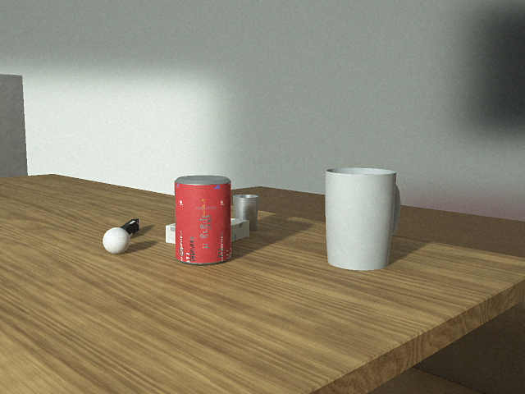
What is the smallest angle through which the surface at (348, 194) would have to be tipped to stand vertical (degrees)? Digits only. 1
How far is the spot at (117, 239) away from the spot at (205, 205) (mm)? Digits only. 144
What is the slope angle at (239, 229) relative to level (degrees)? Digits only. 90
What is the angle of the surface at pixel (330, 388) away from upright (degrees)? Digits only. 0
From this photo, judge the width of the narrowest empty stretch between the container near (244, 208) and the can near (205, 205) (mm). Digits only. 147
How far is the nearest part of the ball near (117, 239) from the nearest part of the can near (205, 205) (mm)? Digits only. 71
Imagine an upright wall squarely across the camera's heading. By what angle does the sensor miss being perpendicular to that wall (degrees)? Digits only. 82
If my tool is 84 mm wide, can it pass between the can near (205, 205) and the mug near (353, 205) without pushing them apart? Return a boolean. true
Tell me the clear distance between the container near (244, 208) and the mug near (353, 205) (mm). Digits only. 195
